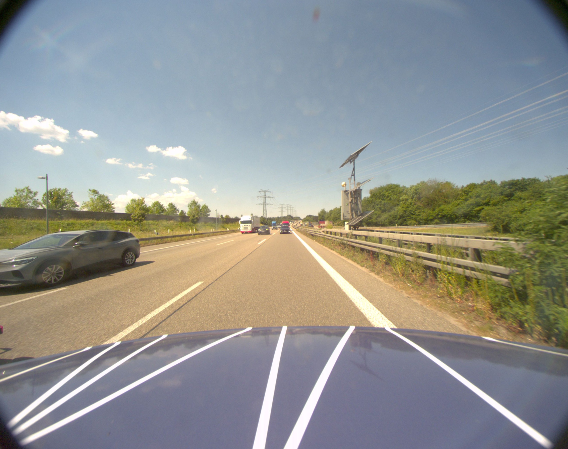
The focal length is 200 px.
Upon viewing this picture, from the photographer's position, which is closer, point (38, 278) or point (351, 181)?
point (38, 278)

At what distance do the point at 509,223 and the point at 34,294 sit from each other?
37.4m

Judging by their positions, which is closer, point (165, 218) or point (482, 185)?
point (482, 185)

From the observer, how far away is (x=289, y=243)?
17662mm

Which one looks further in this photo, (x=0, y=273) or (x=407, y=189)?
(x=407, y=189)

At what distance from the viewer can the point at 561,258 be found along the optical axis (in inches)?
106

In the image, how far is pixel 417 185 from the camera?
6456 cm

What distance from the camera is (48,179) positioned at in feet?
63.0

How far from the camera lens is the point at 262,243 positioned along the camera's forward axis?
711 inches

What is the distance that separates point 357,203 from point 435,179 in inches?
2283

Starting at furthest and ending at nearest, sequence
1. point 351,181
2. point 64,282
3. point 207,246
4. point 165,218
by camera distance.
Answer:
1. point 165,218
2. point 207,246
3. point 351,181
4. point 64,282

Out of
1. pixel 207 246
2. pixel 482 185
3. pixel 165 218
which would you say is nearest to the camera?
pixel 207 246

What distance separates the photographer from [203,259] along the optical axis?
34.9ft

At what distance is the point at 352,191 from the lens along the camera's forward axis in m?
12.3

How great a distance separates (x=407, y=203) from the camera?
65.8m

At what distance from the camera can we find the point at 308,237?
77.1ft

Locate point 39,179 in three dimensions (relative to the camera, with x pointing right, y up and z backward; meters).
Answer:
(-23.63, 4.53, -19.19)

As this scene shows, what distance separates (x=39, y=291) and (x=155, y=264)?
3.88 m

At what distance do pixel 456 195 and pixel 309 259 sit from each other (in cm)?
6550

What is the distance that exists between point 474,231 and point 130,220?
2576 inches

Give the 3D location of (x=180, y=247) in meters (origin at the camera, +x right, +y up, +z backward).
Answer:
(-9.32, -1.82, -17.84)

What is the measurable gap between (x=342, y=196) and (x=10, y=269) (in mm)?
14427

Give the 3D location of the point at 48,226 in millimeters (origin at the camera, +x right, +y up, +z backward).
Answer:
(-36022, -1, -30415)
